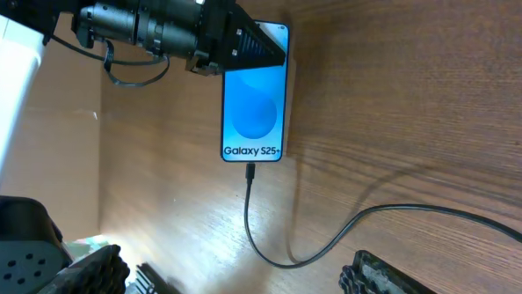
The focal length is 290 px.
In the gripper's forward direction, the gap from the tips to the phone measures 25 cm.
The side of the gripper that the phone is on is the right.
